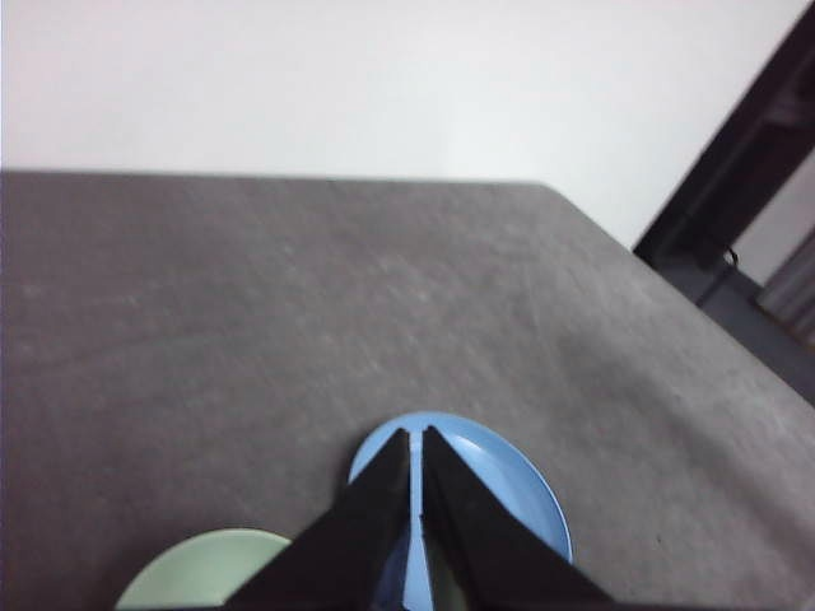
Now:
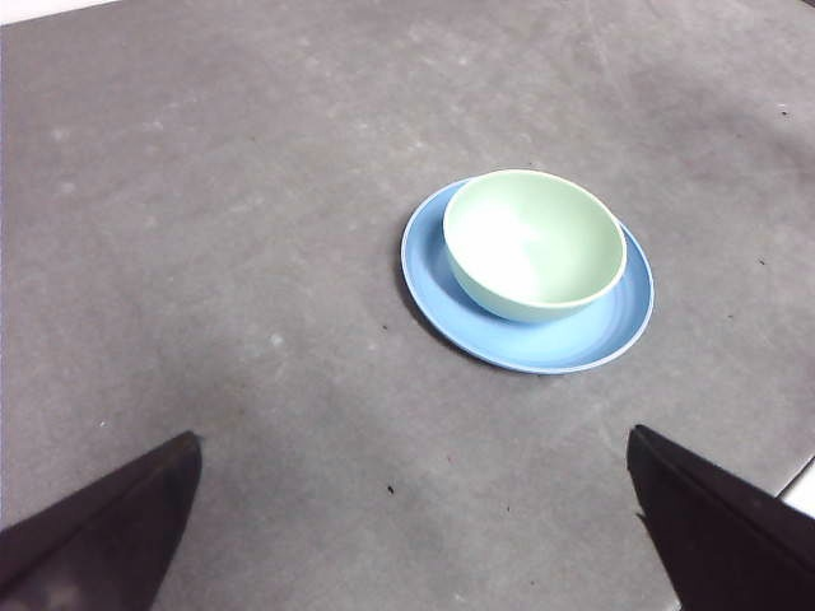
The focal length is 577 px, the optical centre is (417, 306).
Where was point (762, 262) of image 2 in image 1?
[659, 540]
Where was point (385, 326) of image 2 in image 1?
hidden
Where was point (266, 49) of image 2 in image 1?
[251, 248]
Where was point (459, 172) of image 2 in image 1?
[407, 401]
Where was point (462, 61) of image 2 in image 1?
[422, 296]
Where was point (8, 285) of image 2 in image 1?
out of view
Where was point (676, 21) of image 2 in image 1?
[596, 298]
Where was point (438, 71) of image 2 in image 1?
[400, 302]
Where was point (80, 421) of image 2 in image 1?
out of view
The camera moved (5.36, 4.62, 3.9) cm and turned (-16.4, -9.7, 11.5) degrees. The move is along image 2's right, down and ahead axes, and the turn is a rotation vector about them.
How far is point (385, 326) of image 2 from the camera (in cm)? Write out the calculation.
Same point in image 1: hidden, so can't triangulate
Depth ≈ 43.8 cm
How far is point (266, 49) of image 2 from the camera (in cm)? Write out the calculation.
Same point in image 1: (251, 248)
Lens distortion: small
With the camera's turn undone = (251, 248) rotated by (16.4, 9.7, -11.5) degrees = (320, 104)
Disparity in y = 104 - 49 = 55 px
Pixels from centre = 104 - 306 = -202 px
Depth = (focal length * move down - pixels from centre * move ahead) / disparity = (577 * 4.62 - (-202) * 3.9) / 55 = (2665.74 - (-787.8)) / 55 = 3453.54 / 55 = 62.8 cm
